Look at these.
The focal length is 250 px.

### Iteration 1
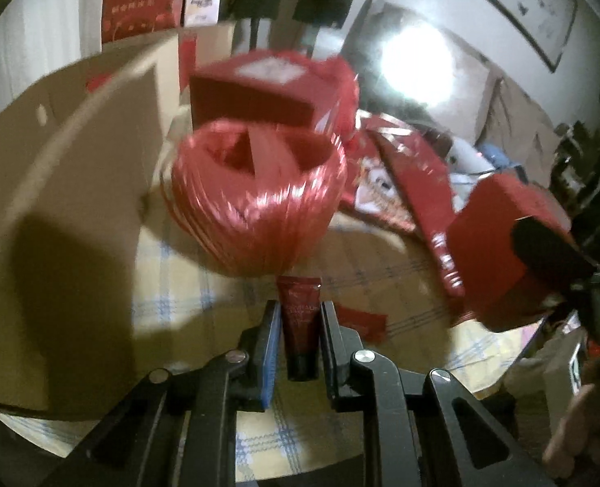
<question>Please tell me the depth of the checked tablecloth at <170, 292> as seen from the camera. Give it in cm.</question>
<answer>It's about 15.2 cm away.</answer>
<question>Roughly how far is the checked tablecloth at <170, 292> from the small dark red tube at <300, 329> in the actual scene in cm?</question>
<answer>~9.8 cm</answer>
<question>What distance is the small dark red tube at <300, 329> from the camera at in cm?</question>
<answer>The camera is 10.9 cm from the small dark red tube at <300, 329>.</answer>

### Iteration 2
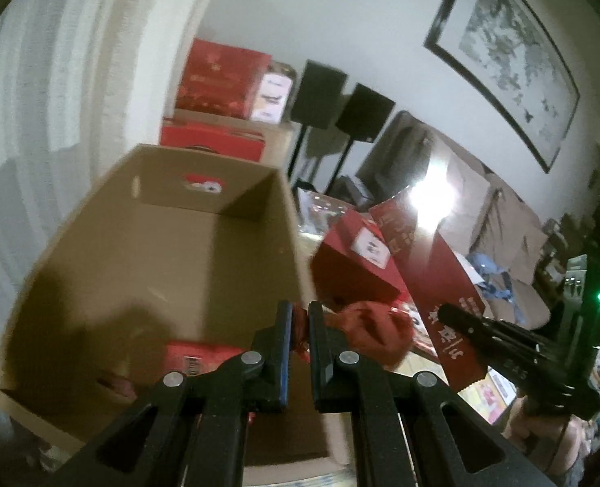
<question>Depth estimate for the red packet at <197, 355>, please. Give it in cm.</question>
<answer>17.2 cm from the camera.</answer>
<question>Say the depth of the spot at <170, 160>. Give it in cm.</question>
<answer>The spot at <170, 160> sits about 33.4 cm away.</answer>
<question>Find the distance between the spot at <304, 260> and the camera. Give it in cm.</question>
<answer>23.2 cm or so.</answer>
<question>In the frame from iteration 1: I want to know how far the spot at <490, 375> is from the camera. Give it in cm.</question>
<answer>Depth: 15.5 cm.</answer>
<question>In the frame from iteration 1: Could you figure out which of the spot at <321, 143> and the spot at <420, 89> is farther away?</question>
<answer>That's the spot at <420, 89>.</answer>
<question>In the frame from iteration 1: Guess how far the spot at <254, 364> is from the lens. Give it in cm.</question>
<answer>Its depth is about 7.4 cm.</answer>
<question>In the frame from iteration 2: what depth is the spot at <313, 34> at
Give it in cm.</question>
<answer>Somewhere near 75.1 cm.</answer>
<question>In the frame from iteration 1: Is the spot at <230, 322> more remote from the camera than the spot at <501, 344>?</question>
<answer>no</answer>
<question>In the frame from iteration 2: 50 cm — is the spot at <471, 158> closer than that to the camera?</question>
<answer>no</answer>
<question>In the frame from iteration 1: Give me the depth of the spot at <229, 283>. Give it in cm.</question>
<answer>I'd estimate 16.6 cm.</answer>
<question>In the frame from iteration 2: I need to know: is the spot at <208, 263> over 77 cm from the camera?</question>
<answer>no</answer>
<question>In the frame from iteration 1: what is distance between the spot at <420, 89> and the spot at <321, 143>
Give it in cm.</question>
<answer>Around 88.7 cm, point to point.</answer>
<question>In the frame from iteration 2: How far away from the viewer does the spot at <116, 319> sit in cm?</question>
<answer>I'd say 21.5 cm.</answer>
